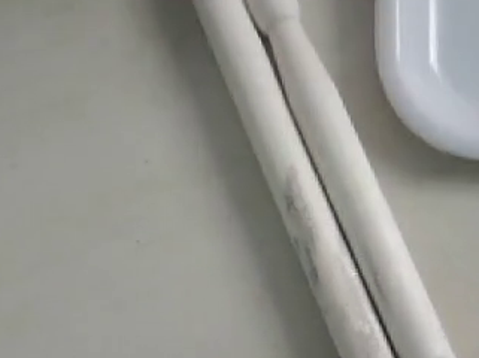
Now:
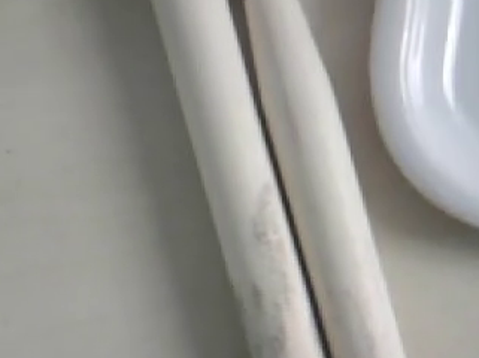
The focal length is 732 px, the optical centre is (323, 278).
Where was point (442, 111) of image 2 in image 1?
[433, 83]
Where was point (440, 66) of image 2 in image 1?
[427, 52]
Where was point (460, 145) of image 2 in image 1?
[450, 105]
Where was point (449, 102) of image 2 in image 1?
[438, 76]
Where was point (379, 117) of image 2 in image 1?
[388, 94]
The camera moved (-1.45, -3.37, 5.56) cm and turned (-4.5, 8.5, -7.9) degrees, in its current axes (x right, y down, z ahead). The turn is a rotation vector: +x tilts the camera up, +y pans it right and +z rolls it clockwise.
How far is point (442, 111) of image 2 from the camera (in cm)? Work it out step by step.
Match in image 1: (433, 83)
Lens distortion: small
With the camera's turn undone = (433, 83) rotated by (4.5, -8.5, 7.9) degrees = (355, 33)
Parallax in x = 355 - 442 = -87 px
Pixels from centre = 355 - 323 = 32 px
Depth = (focal length * move right - pixels from centre * move ahead) / parallax = (732 * (-1.45) - 32 * 5.56) / (-87) = (-1061.4 - 177.92) / (-87) = -1239.32 / (-87) = 14.2 cm
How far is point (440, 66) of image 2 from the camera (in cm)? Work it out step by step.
Match in image 1: (427, 52)
Lens distortion: small
With the camera's turn undone = (427, 52) rotated by (4.5, -8.5, 7.9) degrees = (354, 0)
Parallax in x = 354 - 440 = -86 px
Pixels from centre = 354 - 323 = 31 px
Depth = (focal length * move right - pixels from centre * move ahead) / parallax = (732 * (-1.45) - 31 * 5.56) / (-86) = (-1061.4 - 172.36) / (-86) = -1233.76 / (-86) = 14.3 cm
